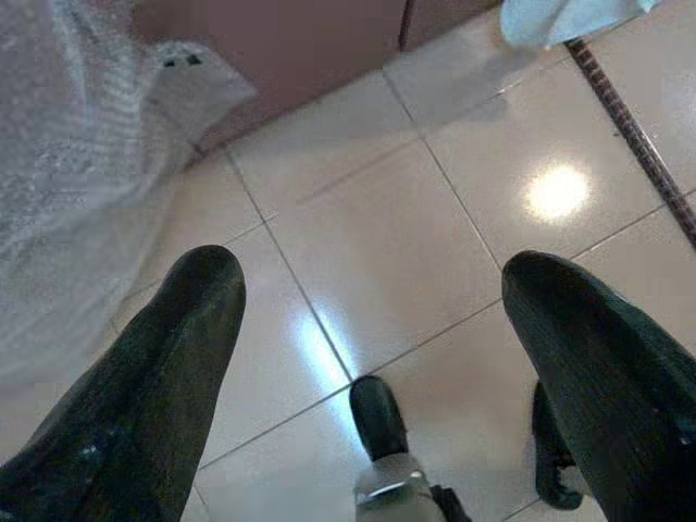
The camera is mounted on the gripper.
Q1. Farther one, the surface at (418, 344) or the surface at (202, 310)?
A1. The surface at (418, 344).

Q2. For this photo, is the surface at (326, 211) or the surface at (231, 335) closer to the camera?
A2. The surface at (231, 335).

Q3. depth from camera for the surface at (362, 449)
A3. 26.3 inches.

Q4. distance camera the surface at (670, 235)
A4. 26.4 inches.

Q5. How far does the surface at (486, 361) lie from the point of view of this shot?
A5. 26.0 inches.

Q6. How long would a straight line from the surface at (362, 449) to the surface at (418, 344) be?
A6. 7.2 inches.

